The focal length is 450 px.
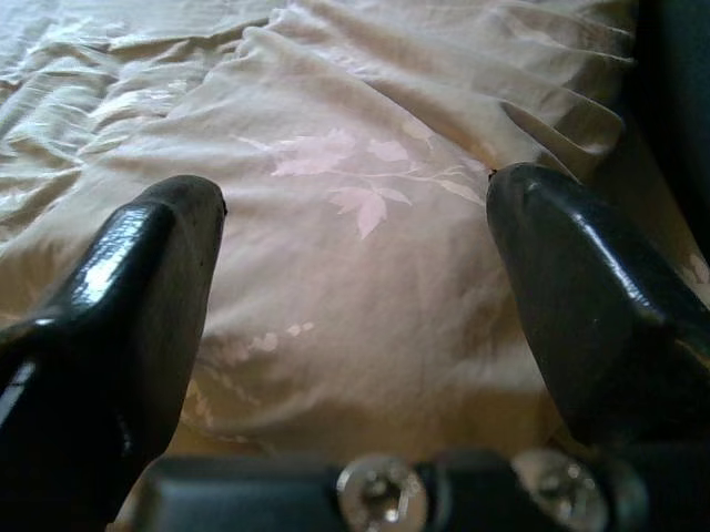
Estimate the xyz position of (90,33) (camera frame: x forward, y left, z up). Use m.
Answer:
(0.659, 0.383, 0.341)

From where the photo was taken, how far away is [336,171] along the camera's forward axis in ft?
0.940

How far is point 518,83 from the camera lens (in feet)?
1.001

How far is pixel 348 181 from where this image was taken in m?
0.277

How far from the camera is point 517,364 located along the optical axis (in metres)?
0.212

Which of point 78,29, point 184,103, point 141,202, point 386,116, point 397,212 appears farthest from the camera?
point 78,29

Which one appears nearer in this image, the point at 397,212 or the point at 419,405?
the point at 419,405

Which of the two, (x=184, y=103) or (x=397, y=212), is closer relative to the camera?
(x=397, y=212)

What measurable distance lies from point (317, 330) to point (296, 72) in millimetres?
241

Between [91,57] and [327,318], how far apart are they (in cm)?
62.3

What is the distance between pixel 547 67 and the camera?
32.1cm

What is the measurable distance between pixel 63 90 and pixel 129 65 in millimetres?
89

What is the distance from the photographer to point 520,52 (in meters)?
0.331

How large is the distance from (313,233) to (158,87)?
0.449 metres

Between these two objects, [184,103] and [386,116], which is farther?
[184,103]

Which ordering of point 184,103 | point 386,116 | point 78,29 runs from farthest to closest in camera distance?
point 78,29 → point 184,103 → point 386,116

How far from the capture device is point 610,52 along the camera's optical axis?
1.149ft

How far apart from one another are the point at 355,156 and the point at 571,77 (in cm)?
17.1

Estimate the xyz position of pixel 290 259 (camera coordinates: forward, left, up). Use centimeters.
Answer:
(24.8, 3.3, 0.2)

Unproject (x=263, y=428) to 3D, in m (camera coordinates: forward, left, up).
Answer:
(0.232, 0.045, -0.085)

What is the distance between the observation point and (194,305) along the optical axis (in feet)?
0.271

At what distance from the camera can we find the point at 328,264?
239mm

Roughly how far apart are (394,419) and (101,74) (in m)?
0.629
